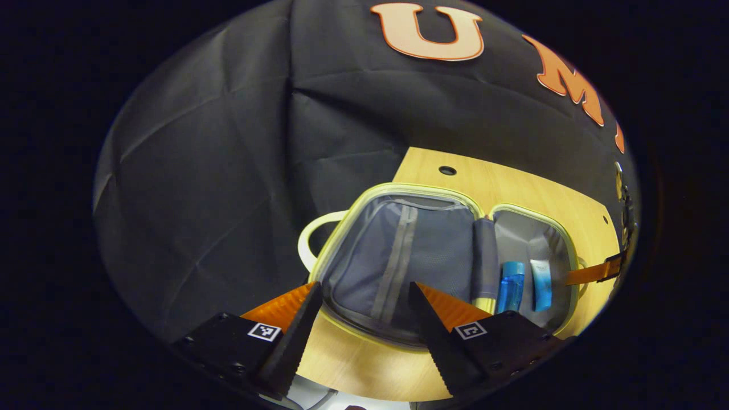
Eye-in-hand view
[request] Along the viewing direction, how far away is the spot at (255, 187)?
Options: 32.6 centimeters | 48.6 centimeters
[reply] 48.6 centimeters
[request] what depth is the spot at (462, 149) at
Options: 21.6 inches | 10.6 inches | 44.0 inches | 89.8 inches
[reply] 21.6 inches
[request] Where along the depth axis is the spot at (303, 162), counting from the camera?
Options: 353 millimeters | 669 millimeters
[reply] 669 millimeters
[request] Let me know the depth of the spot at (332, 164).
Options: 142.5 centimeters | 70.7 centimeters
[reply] 70.7 centimeters
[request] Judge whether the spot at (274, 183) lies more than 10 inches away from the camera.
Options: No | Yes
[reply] Yes
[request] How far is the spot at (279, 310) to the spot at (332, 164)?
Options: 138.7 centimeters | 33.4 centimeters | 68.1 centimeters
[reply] 68.1 centimeters
